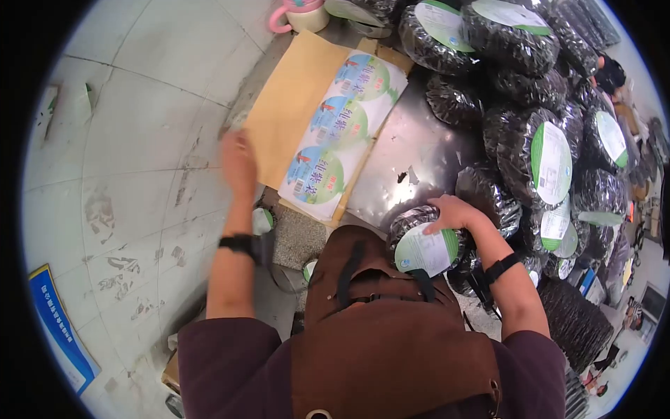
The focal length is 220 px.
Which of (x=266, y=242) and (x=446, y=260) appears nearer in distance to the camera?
(x=266, y=242)

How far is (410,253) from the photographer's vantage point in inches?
18.07

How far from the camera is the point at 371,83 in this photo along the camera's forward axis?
0.464m

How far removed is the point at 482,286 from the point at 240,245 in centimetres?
44.4

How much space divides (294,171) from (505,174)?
46.8 cm

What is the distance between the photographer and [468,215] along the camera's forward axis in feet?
1.147

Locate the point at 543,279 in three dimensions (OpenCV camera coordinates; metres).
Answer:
(0.798, 0.274, 0.497)

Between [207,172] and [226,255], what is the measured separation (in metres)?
0.446

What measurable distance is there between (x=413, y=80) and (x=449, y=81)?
0.356 ft

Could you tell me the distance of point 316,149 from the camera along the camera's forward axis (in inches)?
20.01

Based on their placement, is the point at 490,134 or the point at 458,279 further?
the point at 458,279

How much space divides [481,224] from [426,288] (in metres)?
0.154

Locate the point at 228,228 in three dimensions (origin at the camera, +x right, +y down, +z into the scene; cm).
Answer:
(-19.0, 3.3, 34.9)

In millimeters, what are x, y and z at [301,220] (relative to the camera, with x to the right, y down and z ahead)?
(-199, 66, 1282)

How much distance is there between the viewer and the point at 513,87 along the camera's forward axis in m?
0.259

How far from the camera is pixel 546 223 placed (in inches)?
12.40

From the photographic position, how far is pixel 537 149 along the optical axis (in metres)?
0.231

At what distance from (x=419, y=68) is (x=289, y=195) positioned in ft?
1.609

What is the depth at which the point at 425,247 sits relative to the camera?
1.471 ft

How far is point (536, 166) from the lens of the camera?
0.237 metres
